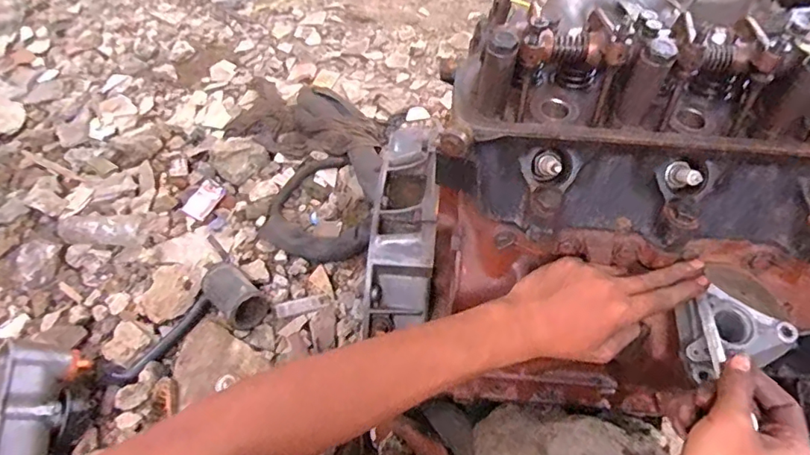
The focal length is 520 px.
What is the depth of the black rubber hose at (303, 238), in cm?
112.3
